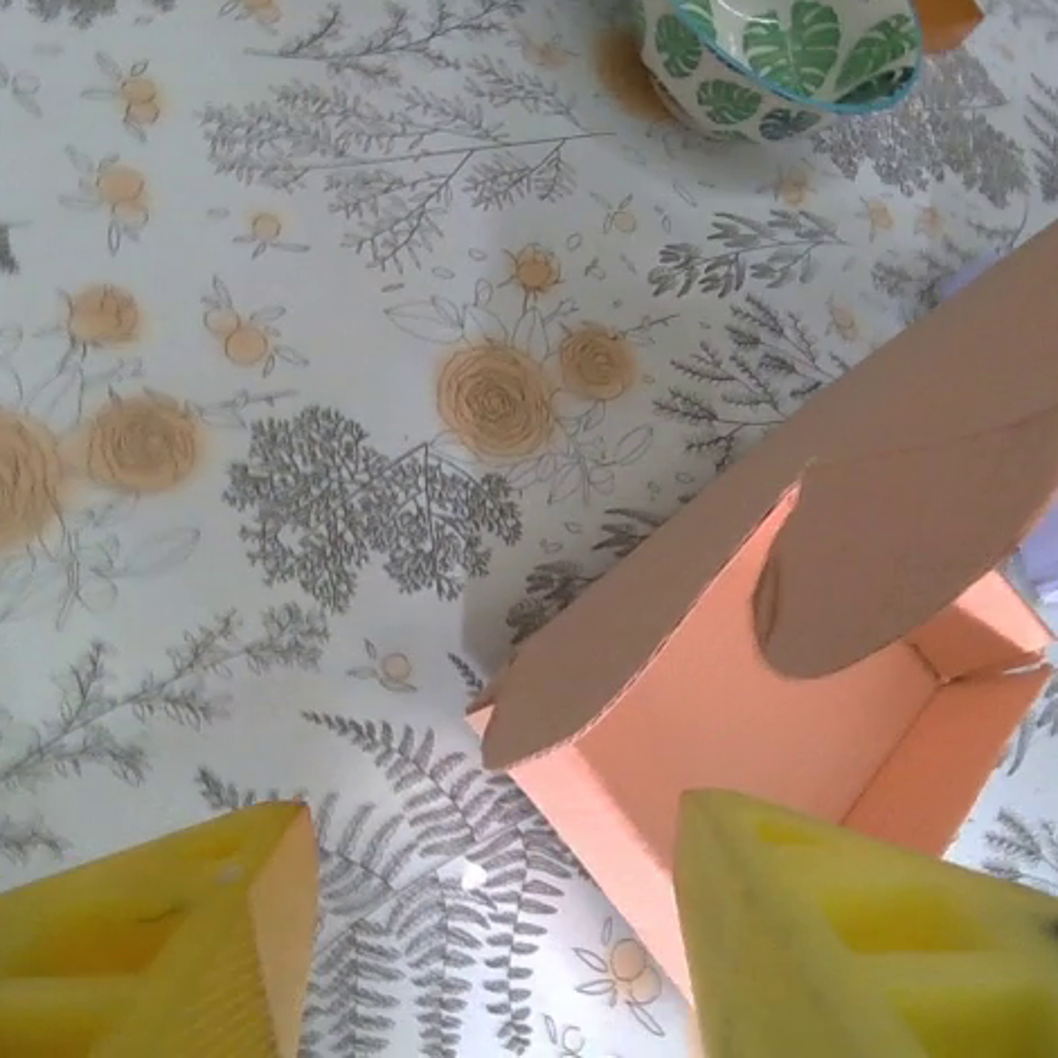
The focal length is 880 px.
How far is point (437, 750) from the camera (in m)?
0.235
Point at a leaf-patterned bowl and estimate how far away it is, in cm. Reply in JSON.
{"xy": [739, 73], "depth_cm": 29.2}
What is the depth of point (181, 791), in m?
0.210
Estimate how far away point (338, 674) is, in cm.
23.3
